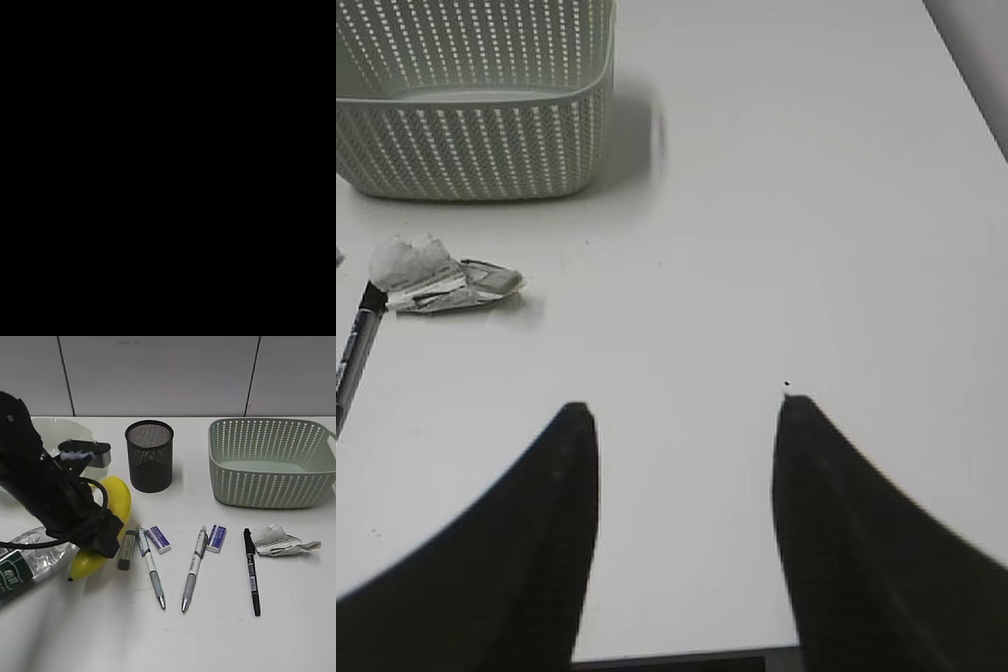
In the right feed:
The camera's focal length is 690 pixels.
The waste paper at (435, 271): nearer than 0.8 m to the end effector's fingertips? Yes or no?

yes

